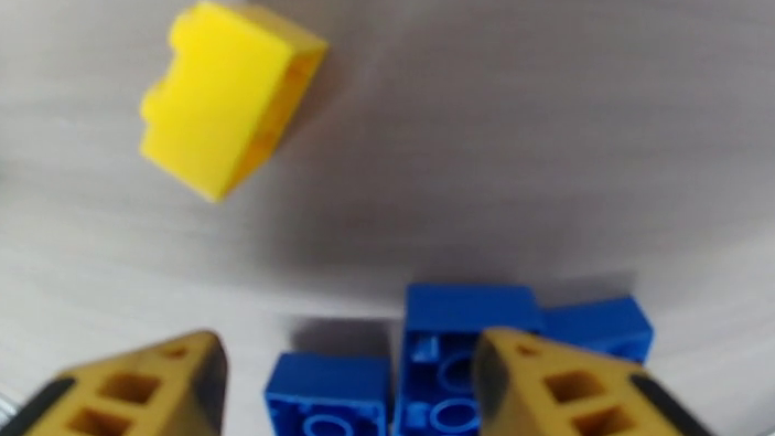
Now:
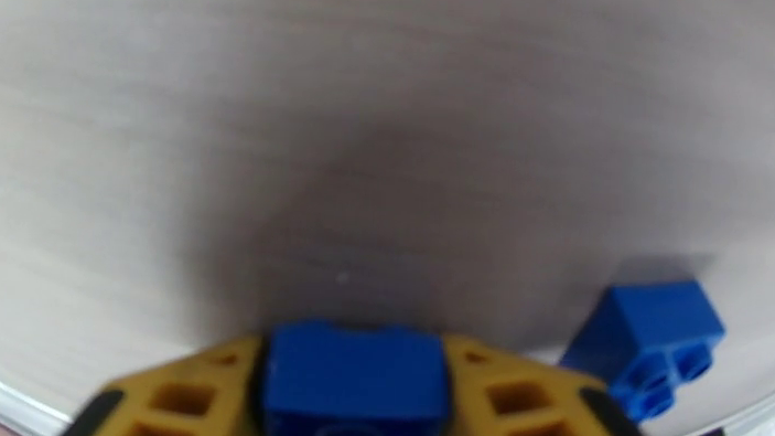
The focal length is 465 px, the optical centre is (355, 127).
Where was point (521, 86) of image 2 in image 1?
[399, 176]
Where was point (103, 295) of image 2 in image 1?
hidden
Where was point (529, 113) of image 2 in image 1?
[410, 192]
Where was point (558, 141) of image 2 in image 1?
[438, 206]
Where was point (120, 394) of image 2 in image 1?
on the gripper
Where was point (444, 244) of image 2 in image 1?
[387, 286]
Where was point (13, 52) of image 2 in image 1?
[114, 192]
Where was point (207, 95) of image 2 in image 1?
[228, 208]
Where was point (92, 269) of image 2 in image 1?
[173, 331]
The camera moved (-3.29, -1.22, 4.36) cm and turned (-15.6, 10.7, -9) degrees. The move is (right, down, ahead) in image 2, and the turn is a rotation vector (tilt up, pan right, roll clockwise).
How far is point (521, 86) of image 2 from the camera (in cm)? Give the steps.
Match in image 1: (399, 176)
Lens distortion: too large to triangulate
Depth by eye ~ 6.2 cm
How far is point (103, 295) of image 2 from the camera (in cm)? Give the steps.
Match in image 1: hidden, so can't triangulate
Depth by eye ~ 8.7 cm
